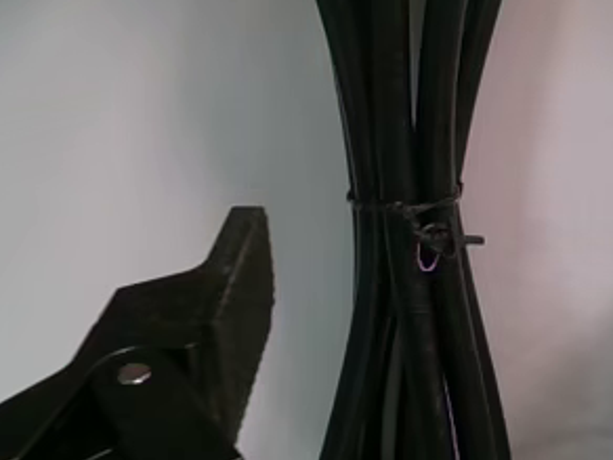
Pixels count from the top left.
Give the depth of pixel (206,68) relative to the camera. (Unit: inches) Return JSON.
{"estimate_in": 8.2}
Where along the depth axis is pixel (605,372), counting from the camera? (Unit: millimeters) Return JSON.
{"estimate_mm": 177}
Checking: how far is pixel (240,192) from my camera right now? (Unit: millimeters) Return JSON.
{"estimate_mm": 212}
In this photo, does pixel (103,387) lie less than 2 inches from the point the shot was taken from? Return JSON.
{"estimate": false}
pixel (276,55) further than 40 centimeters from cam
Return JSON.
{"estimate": false}
